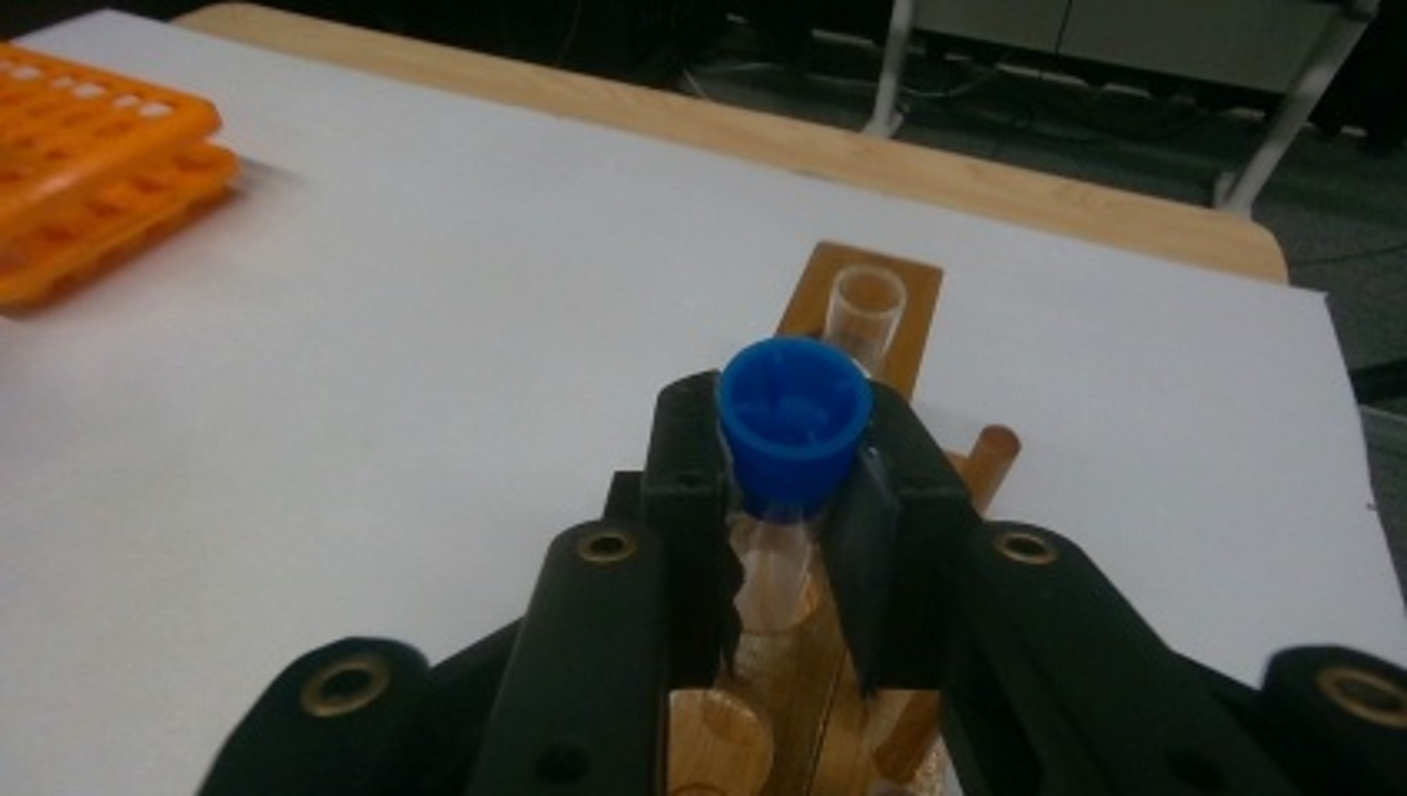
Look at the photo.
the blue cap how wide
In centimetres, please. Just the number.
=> 1.7
